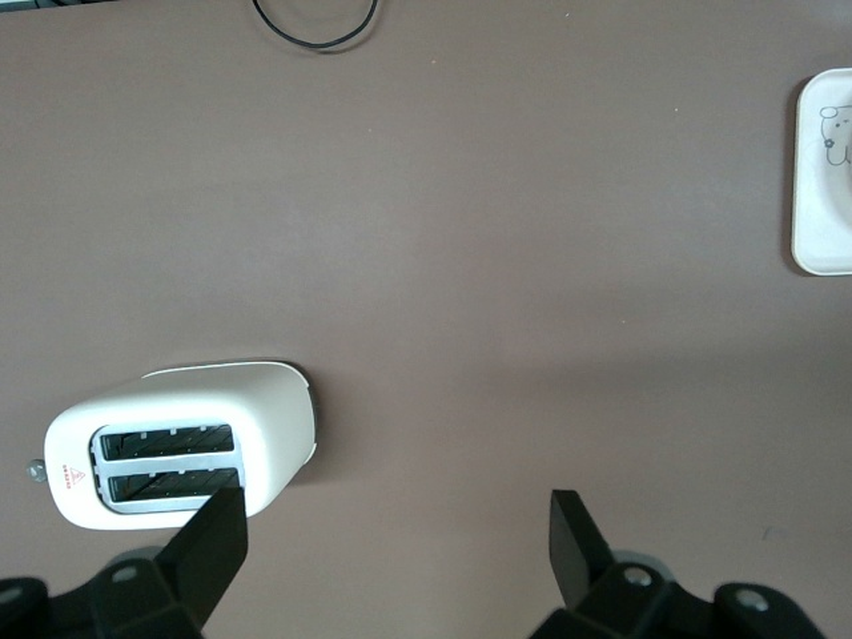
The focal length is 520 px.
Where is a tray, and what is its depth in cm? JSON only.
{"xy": [824, 187], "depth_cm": 56.8}
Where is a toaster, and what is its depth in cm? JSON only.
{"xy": [175, 446], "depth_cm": 49.8}
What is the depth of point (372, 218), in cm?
60.0
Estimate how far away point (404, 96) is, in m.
0.584
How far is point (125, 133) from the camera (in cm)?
60.1
